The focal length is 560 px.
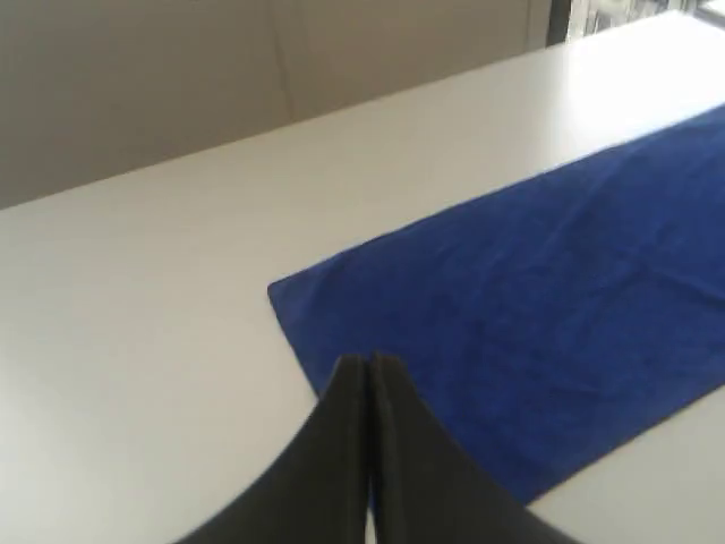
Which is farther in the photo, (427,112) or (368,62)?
(368,62)

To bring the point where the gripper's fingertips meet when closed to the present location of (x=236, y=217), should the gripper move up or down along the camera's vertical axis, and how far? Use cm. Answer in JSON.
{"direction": "up", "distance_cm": 6.6}

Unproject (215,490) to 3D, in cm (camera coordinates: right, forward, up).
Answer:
(-9.9, 38.6, -16.7)

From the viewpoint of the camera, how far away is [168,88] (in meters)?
0.871

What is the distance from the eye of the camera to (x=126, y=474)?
1.317ft

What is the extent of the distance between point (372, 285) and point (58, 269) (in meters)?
0.333

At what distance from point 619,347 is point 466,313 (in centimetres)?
12.0

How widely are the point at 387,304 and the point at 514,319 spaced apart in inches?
4.25

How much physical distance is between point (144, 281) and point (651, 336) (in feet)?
1.515

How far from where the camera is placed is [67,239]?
625mm

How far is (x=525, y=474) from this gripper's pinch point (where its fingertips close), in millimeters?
297

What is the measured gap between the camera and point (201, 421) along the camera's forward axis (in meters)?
0.429

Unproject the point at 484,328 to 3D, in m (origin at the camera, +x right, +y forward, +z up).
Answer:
(0.103, 0.463, -0.067)

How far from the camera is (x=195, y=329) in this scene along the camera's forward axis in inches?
19.78

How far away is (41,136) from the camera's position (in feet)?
2.726

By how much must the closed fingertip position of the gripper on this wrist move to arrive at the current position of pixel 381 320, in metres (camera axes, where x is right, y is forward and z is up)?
(0.016, 0.358, -0.031)

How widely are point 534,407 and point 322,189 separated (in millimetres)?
355

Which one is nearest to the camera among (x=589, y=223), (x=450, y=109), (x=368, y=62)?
(x=589, y=223)

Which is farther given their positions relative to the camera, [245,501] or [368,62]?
[368,62]

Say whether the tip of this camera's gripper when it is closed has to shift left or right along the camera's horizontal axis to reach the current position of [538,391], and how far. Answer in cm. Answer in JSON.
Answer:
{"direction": "right", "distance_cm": 13.0}

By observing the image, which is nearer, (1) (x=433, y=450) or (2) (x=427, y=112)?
(1) (x=433, y=450)

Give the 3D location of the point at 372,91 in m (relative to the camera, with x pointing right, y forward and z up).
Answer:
(0.022, 1.038, 0.289)

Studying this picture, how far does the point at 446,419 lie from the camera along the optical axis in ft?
1.325

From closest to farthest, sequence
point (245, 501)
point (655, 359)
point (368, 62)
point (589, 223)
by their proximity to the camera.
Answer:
point (245, 501), point (655, 359), point (589, 223), point (368, 62)

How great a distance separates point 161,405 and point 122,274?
18.0cm

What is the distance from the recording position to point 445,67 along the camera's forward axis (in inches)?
42.57

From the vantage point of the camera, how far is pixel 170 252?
590 millimetres
